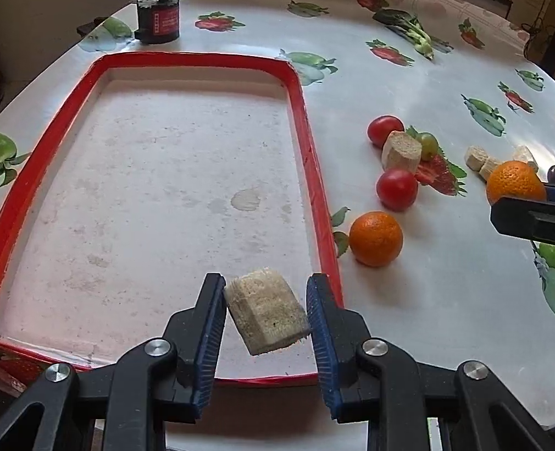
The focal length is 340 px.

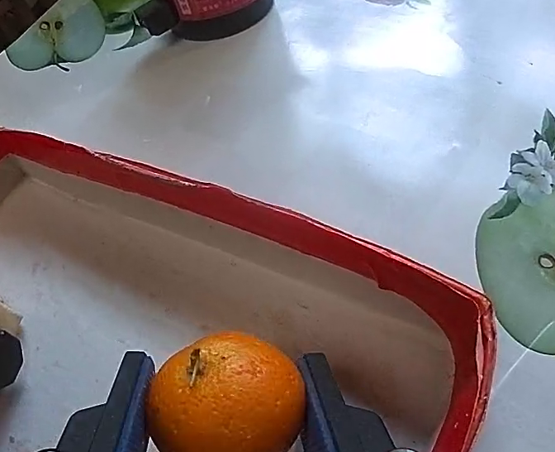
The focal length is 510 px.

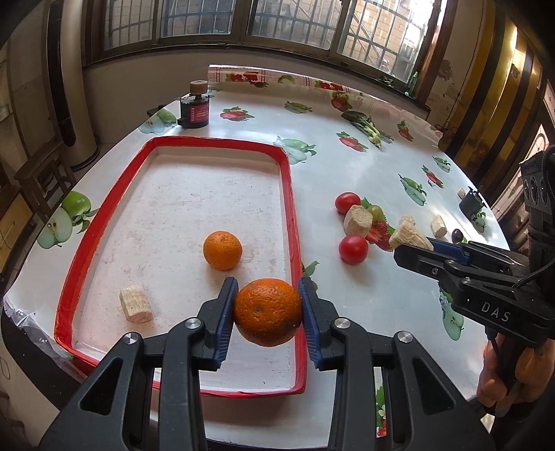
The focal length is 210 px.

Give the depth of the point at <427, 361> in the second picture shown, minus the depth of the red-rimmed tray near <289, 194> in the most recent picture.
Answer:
-11.1 cm.
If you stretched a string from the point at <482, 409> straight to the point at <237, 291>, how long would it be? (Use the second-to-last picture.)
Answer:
Approximately 8.2 cm.
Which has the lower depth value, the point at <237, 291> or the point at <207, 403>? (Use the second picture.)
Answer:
The point at <207, 403>.
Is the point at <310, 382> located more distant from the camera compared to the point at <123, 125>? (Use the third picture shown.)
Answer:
No.
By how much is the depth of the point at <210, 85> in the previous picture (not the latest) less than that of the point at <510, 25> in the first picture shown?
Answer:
37.4 cm.
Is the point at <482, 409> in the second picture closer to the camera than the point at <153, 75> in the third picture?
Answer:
Yes.
